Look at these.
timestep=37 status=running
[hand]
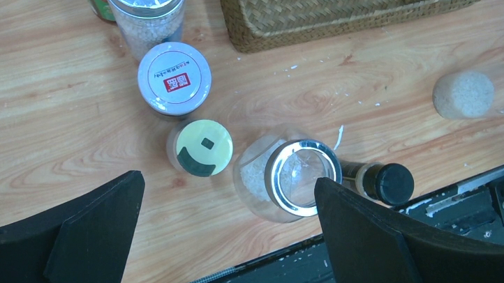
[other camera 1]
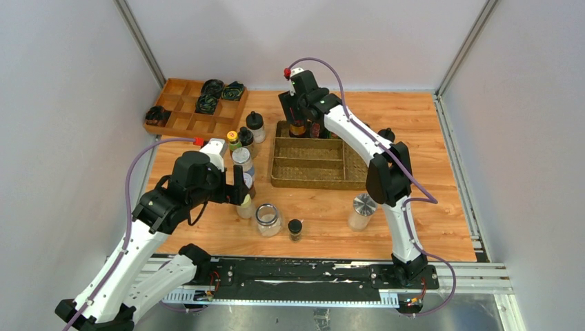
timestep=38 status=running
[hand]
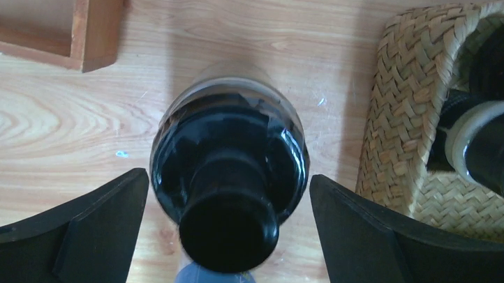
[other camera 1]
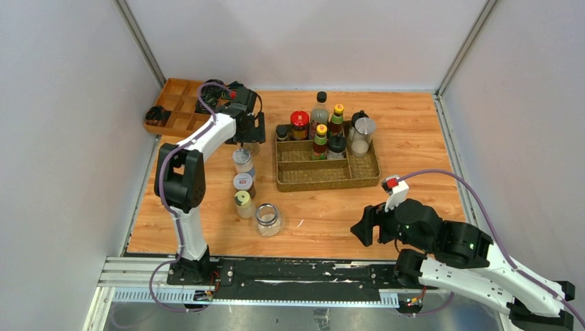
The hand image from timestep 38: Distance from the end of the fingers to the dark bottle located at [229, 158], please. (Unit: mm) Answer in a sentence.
I estimate 56 millimeters.

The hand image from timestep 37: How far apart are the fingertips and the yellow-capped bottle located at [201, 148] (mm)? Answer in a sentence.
The gap is 97 millimeters.

